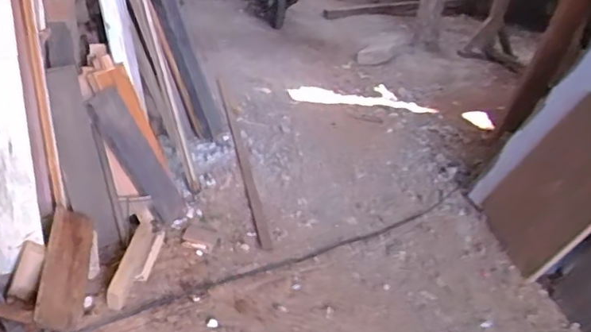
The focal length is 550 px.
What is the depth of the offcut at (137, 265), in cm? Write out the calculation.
Edges: (152, 225), (110, 309)
True span ≈ 27.3 cm
Span in the image = √((152 − 110)² + (309 − 225)²) = 94 px
Distance = focal length × true span / span in the image = 550 × 27.3 / 94 = 159.7 cm
